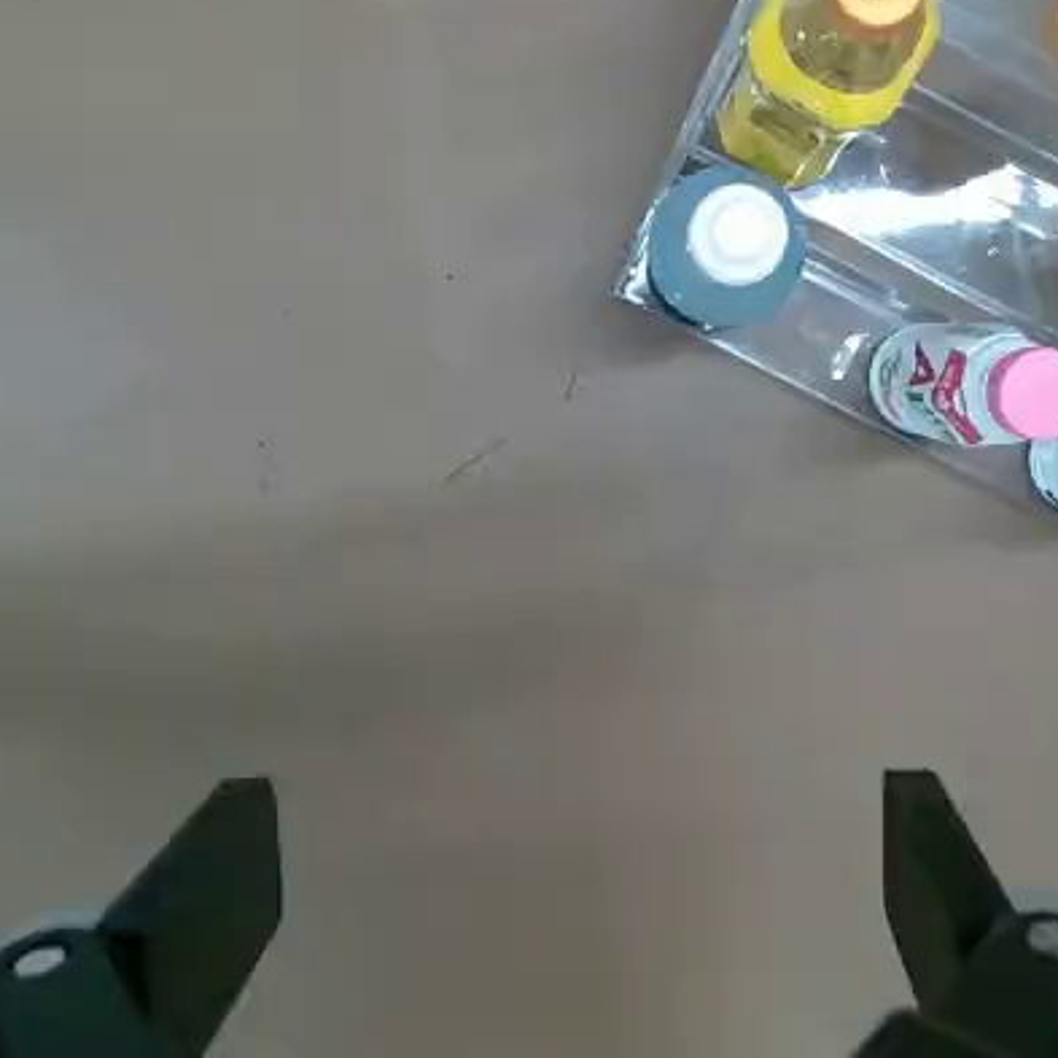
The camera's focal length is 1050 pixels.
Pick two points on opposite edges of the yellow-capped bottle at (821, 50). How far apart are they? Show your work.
Real size ≈ 5.8 cm
Edges: (761, 14), (901, 99)
Apparent size = sqrt((901 - 761)^2 + (99 - 14)^2) = 164 px
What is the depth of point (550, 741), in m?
0.649
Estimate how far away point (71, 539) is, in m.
0.638
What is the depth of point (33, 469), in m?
0.636
